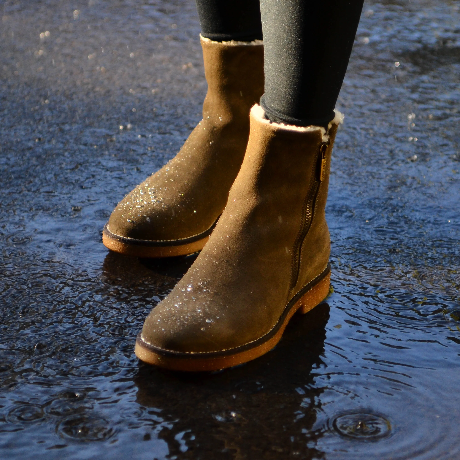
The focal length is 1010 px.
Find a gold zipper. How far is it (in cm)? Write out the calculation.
Location: (309, 209)
Endpoints: (291, 288), (325, 142)
Apparent size = √((325 - 291)² + (288 - 142)²) = 150 px
Physical size ≈ 15.0 cm
Distance from the camera = focal length × physical size / apparent size = 1010 × 15.0 / 150 = 101.0 cm
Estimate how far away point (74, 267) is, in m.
1.120
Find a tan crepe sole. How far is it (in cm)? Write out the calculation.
Location: (242, 355)
Endpoints: (144, 361), (327, 293)
Apparent size = √((327 - 144)² + (361 - 293)²) = 195 px
Physical size ≈ 18.3 cm
Distance from the camera = focal length × physical size / apparent size = 1010 × 18.3 / 195 = 94.8 cm
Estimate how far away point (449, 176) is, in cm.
137.8
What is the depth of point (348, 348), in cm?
98.6
